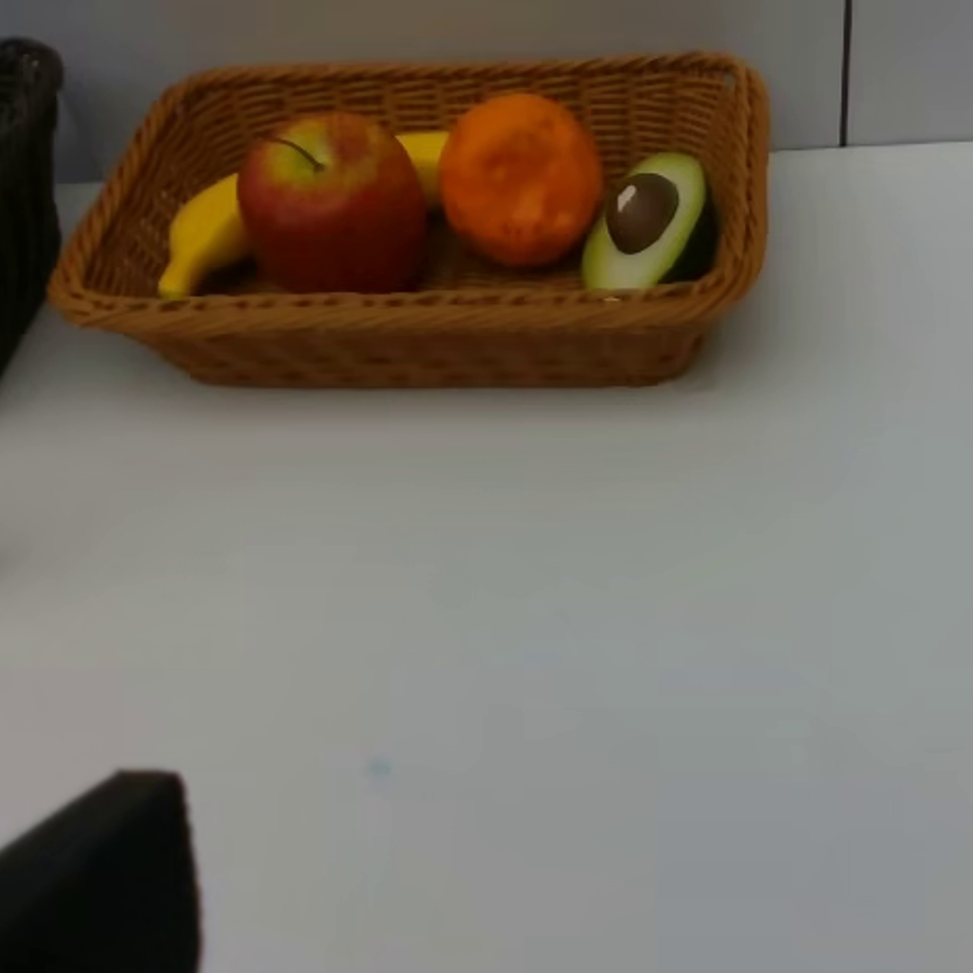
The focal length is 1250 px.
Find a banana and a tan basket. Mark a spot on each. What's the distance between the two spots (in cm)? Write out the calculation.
Banana: pixel (199, 230), depth: about 55.7 cm
Tan basket: pixel (406, 345), depth: about 51.9 cm
Gap across the image: about 11.2 cm
Depth gap = 55.7 - 51.9 = 3.8 cm
Total distance = sqrt(gap across the image^2 + depth gap^2) = sqrt(11.2^2 + 3.8^2) = 11.8 cm
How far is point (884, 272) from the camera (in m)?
0.591
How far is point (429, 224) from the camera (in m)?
0.611
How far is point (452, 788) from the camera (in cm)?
42.5
